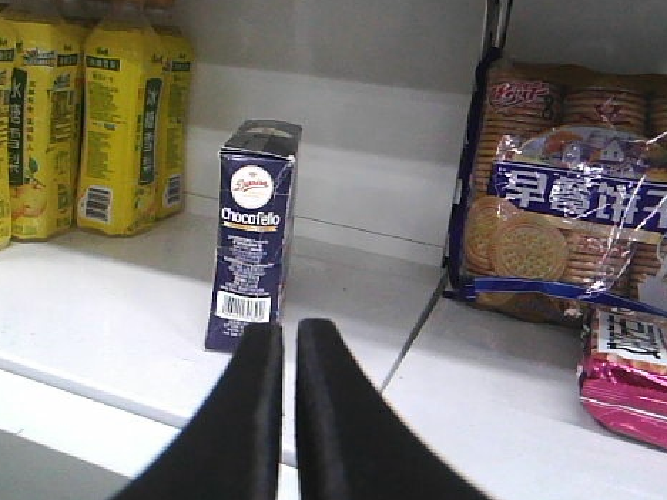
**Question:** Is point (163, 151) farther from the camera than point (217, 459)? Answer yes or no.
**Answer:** Yes

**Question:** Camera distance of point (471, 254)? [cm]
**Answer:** About 53.4cm

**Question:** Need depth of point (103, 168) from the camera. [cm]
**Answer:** About 57.7cm

